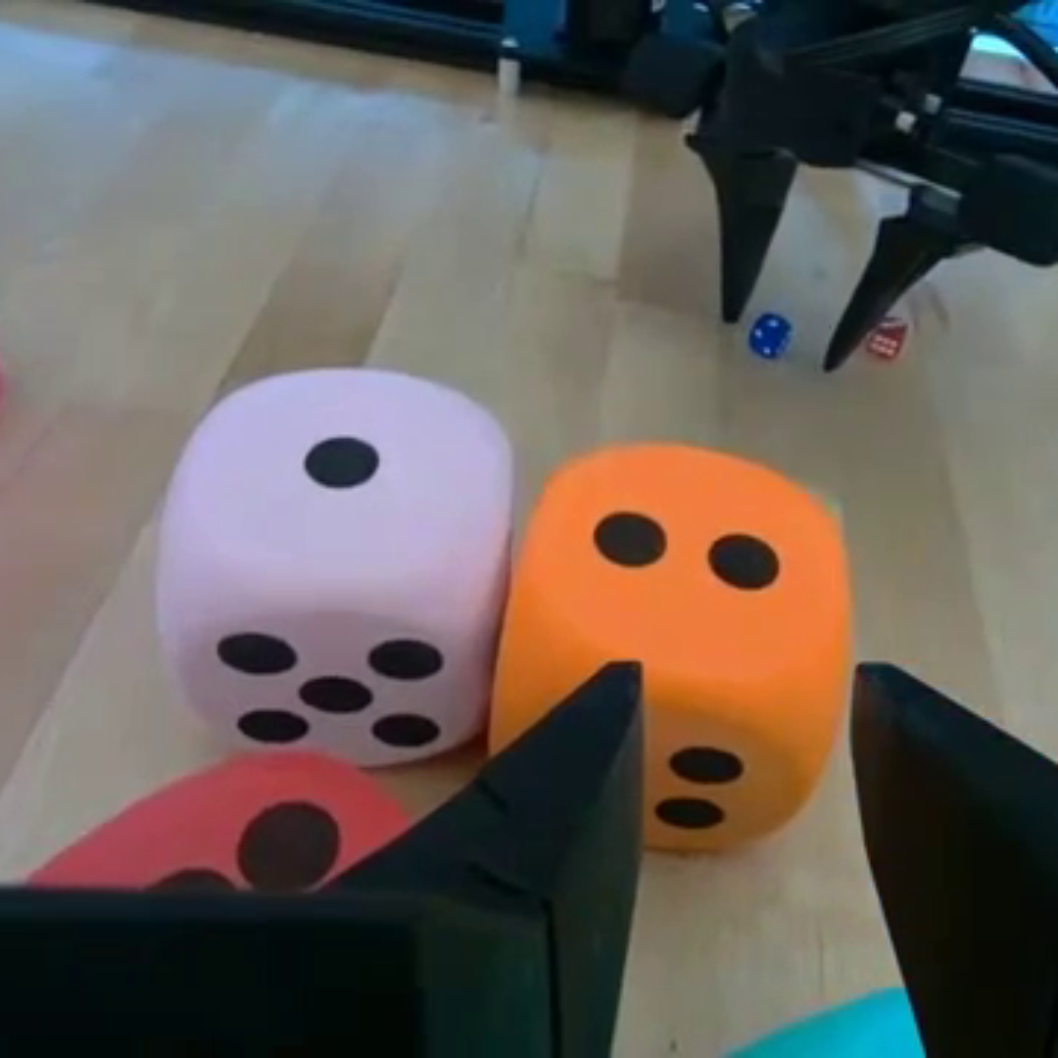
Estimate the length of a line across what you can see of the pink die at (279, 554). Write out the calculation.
Real span: about 7.7 cm
Edges: (159, 537), (503, 586)
Apparent span = sqrt((503 - 159)^2 + (586 - 537)^2) = 347 px
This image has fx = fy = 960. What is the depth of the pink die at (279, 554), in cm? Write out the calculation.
Distance = focal length * real span / apparent span = 960 * 7.7 / 347 = 21.3 cm
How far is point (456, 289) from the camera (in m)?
0.453
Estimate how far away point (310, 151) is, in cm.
52.0
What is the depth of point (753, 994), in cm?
25.4
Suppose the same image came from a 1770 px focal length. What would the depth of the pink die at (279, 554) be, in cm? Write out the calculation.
Distance = focal length * real span / apparent span = 1770 * 7.7 / 347 = 39.3 cm
